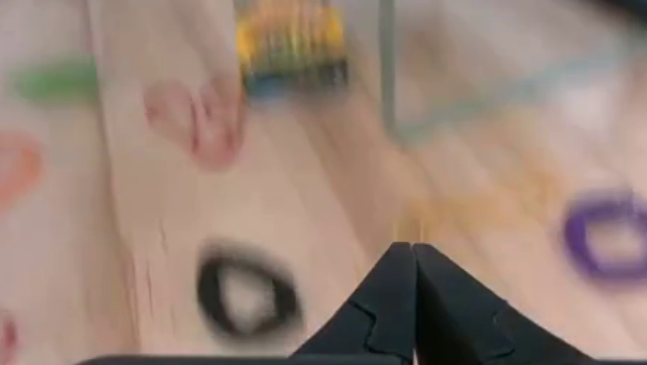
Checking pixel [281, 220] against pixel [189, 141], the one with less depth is pixel [281, 220].
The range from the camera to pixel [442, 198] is 25.3 centimetres.
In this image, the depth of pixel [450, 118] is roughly 29.3 centimetres.
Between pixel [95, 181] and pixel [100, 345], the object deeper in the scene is pixel [95, 181].
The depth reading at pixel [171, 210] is 26.9 centimetres.
